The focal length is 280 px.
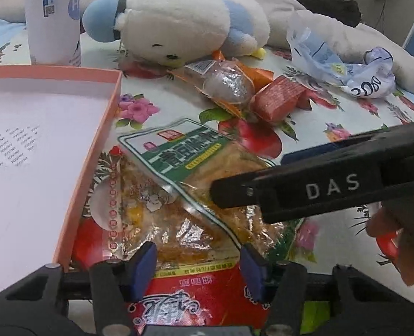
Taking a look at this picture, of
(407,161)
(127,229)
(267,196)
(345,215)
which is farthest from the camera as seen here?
(345,215)

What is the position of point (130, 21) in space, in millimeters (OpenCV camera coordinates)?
(-83, -163, 266)

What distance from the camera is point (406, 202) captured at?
0.372 ft

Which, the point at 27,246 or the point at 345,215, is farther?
the point at 345,215

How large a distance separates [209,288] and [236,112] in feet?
0.60

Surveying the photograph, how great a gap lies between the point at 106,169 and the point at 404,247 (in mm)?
214

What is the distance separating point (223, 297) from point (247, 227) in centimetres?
4.9

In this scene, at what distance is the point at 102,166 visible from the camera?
20.6 centimetres

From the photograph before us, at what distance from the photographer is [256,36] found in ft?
1.17

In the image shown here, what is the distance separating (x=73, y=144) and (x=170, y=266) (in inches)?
5.13

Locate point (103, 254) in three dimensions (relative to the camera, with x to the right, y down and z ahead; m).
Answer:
(-0.064, 0.053, 0.156)

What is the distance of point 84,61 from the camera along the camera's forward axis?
314 millimetres

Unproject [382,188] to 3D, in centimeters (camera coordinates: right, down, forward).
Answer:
(6.6, 0.7, 8.9)

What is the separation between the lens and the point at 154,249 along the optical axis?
0.447ft

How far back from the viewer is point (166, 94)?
0.29 m

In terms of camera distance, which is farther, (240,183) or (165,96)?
(165,96)

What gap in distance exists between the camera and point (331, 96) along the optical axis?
40.9 cm

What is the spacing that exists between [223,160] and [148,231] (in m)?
0.08

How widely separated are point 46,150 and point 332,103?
38.3cm

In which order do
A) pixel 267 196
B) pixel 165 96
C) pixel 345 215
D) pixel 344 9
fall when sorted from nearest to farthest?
pixel 267 196 → pixel 345 215 → pixel 165 96 → pixel 344 9

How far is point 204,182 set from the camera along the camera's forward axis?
0.19 metres

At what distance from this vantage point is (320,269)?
185 mm
